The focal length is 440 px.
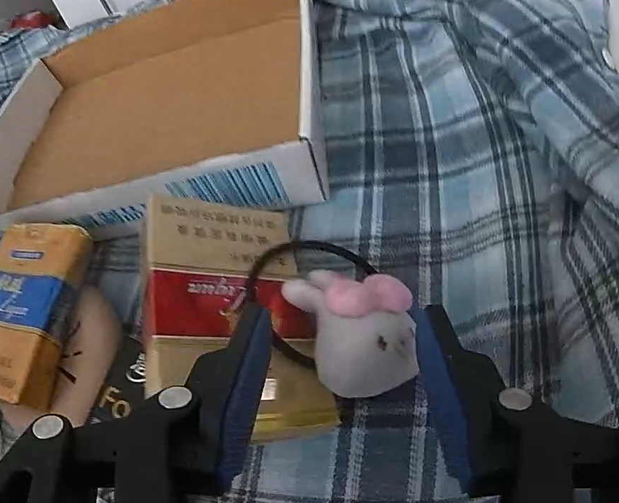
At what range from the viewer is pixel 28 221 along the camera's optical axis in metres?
0.20

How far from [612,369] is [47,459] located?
5.49 inches

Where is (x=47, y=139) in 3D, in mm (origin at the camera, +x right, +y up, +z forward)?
(-208, 82, 292)

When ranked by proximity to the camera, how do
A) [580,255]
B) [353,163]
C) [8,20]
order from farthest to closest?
1. [8,20]
2. [353,163]
3. [580,255]

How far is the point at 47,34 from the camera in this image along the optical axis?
0.42 metres

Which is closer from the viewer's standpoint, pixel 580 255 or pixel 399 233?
pixel 580 255

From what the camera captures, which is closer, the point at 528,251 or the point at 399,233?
the point at 528,251

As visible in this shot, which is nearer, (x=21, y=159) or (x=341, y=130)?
(x=341, y=130)

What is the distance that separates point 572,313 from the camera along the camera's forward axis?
0.12 metres

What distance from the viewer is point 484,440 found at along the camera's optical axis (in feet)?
0.22

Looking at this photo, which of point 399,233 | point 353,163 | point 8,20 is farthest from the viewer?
point 8,20

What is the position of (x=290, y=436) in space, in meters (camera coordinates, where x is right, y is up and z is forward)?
(-0.007, -0.058, 0.129)

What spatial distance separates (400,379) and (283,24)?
10.26 inches

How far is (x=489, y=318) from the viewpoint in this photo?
5.73 inches

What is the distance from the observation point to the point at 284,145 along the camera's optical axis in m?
0.17

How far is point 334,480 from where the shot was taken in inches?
5.35

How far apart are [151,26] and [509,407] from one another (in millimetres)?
338

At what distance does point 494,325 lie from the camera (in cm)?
14.3

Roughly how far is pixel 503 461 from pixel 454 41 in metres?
0.22

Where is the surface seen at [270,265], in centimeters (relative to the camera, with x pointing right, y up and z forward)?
(-1.4, -0.5, 16.0)

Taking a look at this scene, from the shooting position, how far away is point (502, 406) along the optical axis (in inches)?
2.85

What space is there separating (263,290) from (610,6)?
308mm
